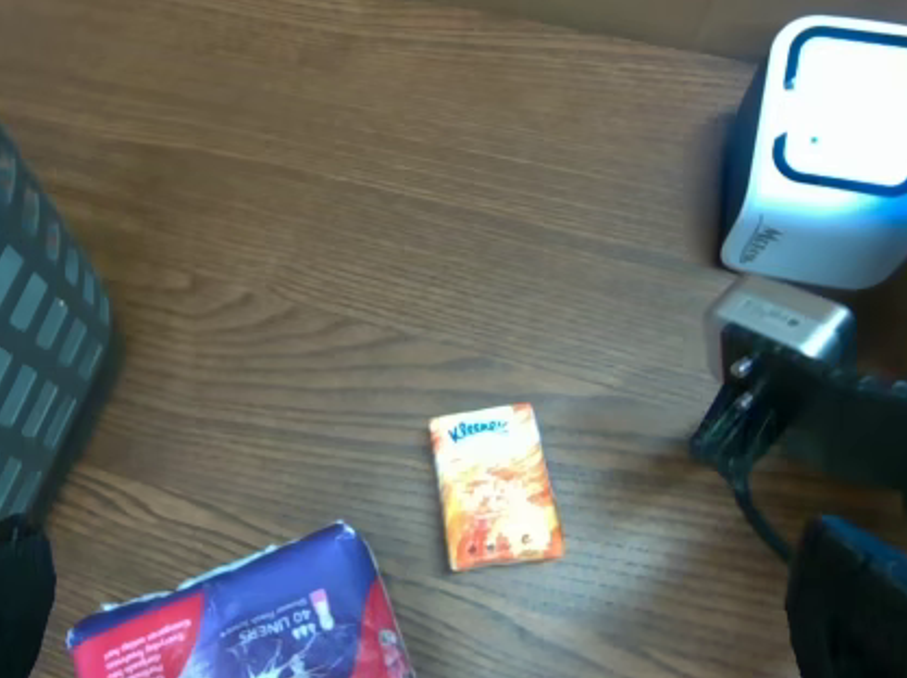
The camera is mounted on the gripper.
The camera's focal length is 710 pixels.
Which side of the small orange packet at pixel x=488, y=459 is the red-and-blue liner pack at pixel x=277, y=631 not on, right or left? -> right
To crop away whatever lies beyond the red-and-blue liner pack at pixel x=277, y=631, on the side opposite the small orange packet at pixel x=488, y=459, which edge of the image would you trim, right or left? -> left
